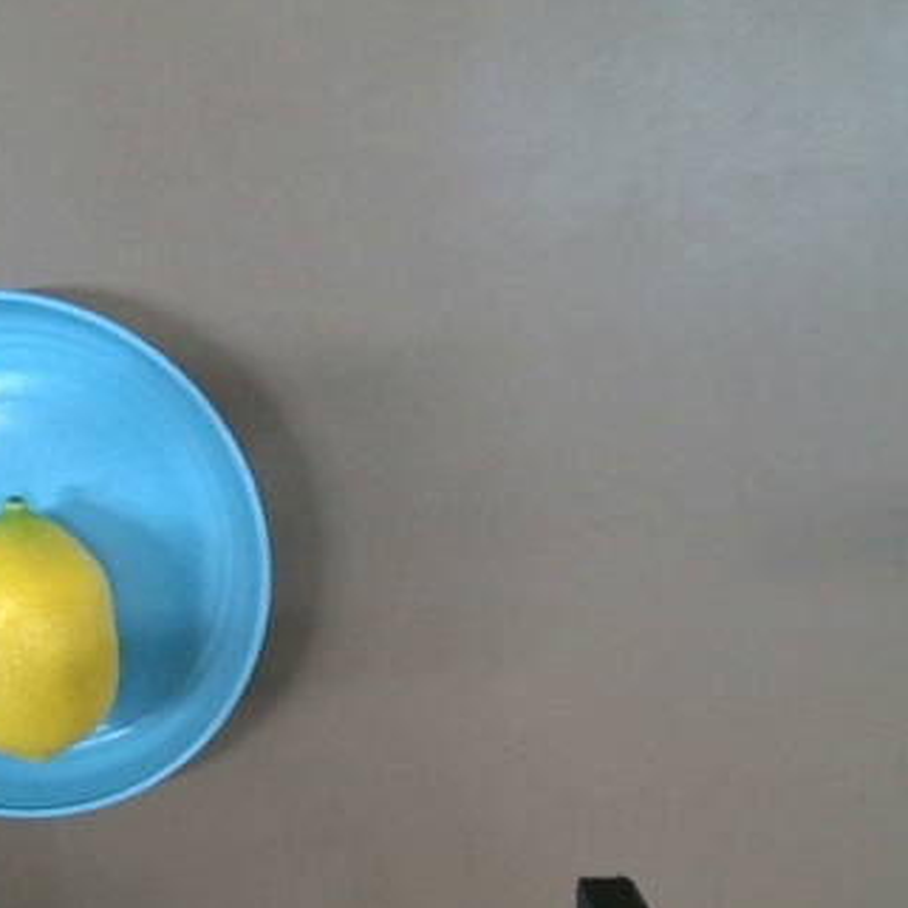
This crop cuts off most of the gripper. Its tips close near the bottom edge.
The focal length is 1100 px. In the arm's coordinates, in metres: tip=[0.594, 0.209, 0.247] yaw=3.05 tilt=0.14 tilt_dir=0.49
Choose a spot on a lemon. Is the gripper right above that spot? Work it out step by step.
Lemon: at (24, 626)
Where the gripper would land: (370, 530)
Offset right in the picture ≈ -0.111 m
Offset up in the picture ≈ -0.020 m
Picture right, in the arm's axes = (cos(yaw), sin(yaw)) = (cos(3.05), sin(3.05)) = (-0.996, 0.091)
Picture up, in the arm's axes = (-sin(yaw), cos(yaw)) = (-0.091, -0.996)
Move = offset right × picture right + offset up × picture up = -0.111 × (-0.996, 0.091) + (-0.020) × (-0.091, -0.996) = (0.112, 0.010) m
New position = tip + move = (0.594, 0.209) + (0.112, 0.010) = (0.706, 0.219) m
Distance to move = √(0.112² + 0.010²) = 0.112 m
Lined up (within 0.02 m)? 0.112 ≥ 0.02, so no
